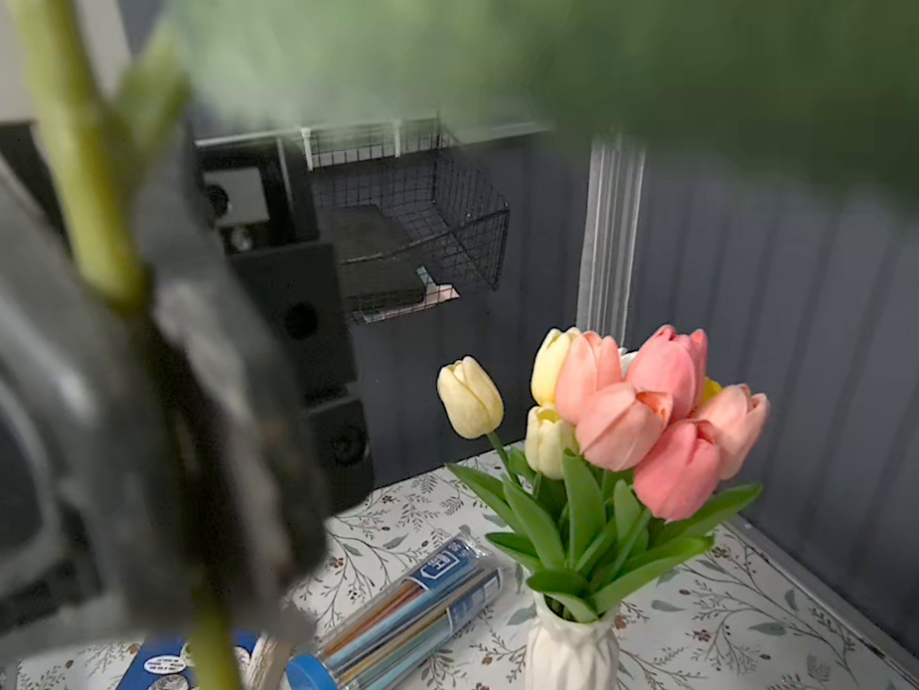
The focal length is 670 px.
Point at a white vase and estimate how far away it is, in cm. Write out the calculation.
Pixel: (570, 649)
Edges: (525, 686), (617, 688)
Apparent size = √((617 − 525)² + (688 − 686)²) = 92 px
Physical size ≈ 5.9 cm
Distance from the camera = focal length × physical size / apparent size = 670 × 5.9 / 92 = 43.0 cm
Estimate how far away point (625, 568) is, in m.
0.36
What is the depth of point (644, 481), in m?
0.31
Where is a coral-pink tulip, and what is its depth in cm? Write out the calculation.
Pixel: (623, 418)
Edges: (604, 467), (635, 391)
Apparent size = √((635 − 604)² + (467 − 391)²) = 82 px
Physical size ≈ 3.5 cm
Distance from the camera = focal length × physical size / apparent size = 670 × 3.5 / 82 = 28.6 cm
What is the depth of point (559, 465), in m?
0.36
